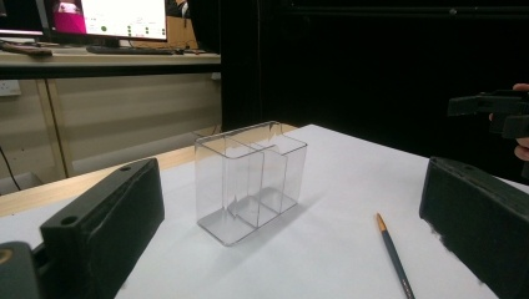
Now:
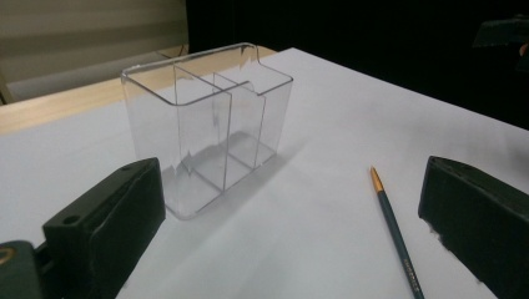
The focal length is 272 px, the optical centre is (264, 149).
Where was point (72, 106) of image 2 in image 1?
hidden
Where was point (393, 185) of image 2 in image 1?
[395, 226]
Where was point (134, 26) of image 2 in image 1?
[175, 112]
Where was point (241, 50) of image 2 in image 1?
[269, 126]
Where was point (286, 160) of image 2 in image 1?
[305, 208]
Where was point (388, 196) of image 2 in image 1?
[390, 234]
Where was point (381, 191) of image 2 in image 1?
[384, 230]
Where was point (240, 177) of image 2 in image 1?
[269, 219]
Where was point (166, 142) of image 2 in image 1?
[221, 185]
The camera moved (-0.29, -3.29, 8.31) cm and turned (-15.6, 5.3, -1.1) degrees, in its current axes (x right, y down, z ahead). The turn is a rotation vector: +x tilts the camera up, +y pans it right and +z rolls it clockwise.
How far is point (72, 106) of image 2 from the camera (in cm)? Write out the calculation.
Match in image 1: hidden, so can't triangulate
Depth by eye: about 34.0 cm
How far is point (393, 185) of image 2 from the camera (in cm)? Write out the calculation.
Match in image 1: (395, 226)
Lens distortion: small
Corrected for the turn = (395, 226) rotated by (15.6, -5.3, 1.1) degrees = (360, 151)
Disparity in y = 151 - 185 = -34 px
Pixels from centre = 151 - 149 = 2 px
Depth = (focal length * move down - pixels from centre * move ahead) / disparity = (272 * (-3.29) - 2 * 8.31) / (-34) = (-894.88 - 16.62) / (-34) = -911.5 / (-34) = 26.8 cm
